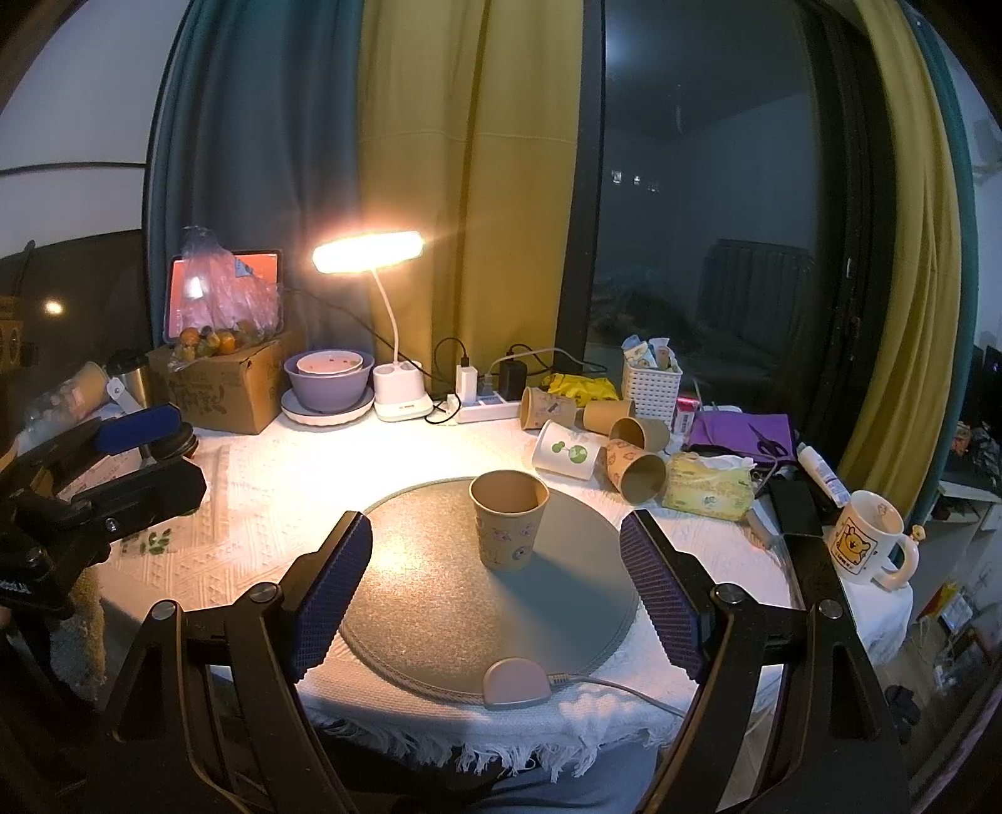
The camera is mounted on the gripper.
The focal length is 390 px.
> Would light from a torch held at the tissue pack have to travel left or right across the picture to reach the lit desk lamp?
Left.
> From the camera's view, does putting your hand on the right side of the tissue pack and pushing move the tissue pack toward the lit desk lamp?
Yes.
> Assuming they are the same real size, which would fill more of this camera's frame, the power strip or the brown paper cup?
The brown paper cup.
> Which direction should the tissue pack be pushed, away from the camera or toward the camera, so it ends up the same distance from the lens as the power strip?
Away from the camera.
